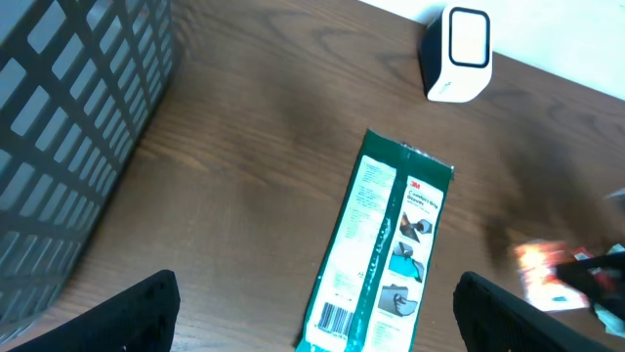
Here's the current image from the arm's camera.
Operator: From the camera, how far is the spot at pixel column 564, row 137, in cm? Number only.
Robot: 56
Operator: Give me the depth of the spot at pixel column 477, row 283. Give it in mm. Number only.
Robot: 84
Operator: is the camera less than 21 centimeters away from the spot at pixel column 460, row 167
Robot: Nope.
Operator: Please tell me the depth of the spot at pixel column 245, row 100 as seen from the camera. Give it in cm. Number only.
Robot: 43
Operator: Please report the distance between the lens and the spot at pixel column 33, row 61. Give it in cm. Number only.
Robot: 16
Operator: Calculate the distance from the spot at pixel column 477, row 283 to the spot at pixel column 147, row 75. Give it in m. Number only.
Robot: 0.35
